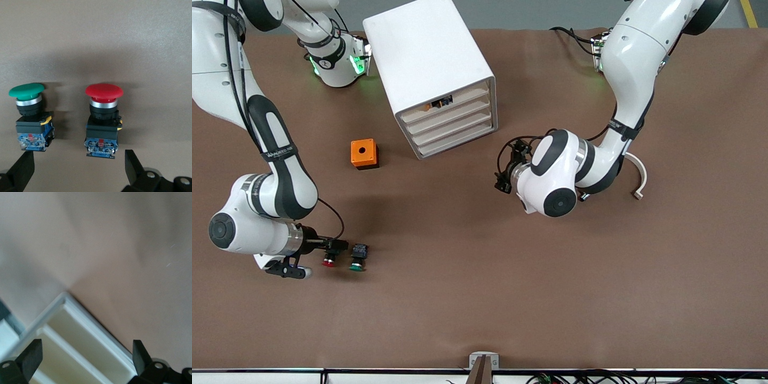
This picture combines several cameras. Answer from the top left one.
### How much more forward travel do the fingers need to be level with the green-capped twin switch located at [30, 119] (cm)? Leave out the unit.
2.2

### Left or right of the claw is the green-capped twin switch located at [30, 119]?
left

